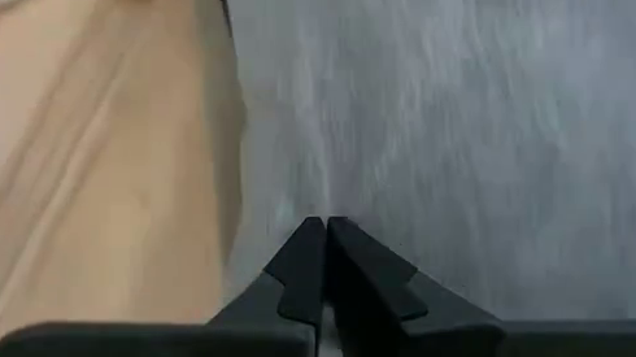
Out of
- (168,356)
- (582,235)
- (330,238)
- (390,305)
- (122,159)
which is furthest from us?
(122,159)

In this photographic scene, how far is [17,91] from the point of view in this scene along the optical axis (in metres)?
0.220

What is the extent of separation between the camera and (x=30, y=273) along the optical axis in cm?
17.9

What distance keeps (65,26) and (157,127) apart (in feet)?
0.329

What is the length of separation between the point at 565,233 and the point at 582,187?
0.058 ft

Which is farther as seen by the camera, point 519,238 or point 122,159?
point 122,159

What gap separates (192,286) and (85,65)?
0.454 ft

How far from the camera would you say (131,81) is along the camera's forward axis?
0.208 m

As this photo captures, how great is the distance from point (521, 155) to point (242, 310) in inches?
5.07

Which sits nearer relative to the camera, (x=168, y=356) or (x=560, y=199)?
(x=168, y=356)

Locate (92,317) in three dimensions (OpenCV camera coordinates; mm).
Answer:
(-91, 56, 167)

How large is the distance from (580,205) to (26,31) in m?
0.291

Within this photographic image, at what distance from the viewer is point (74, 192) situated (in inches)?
7.48

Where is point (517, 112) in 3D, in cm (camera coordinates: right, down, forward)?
(7.4, -2.5, 16.1)

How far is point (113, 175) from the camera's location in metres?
0.190

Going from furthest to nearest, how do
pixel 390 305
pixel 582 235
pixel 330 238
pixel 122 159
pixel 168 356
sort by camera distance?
pixel 122 159, pixel 582 235, pixel 330 238, pixel 390 305, pixel 168 356

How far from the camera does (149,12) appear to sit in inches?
8.81

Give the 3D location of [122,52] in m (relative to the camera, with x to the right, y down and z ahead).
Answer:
(-0.104, -0.067, 0.217)

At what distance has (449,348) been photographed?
4.6cm

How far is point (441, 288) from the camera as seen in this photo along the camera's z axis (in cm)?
7.1

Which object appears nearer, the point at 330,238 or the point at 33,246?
the point at 330,238

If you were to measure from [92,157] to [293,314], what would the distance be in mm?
172

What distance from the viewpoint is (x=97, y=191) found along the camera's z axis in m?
0.188
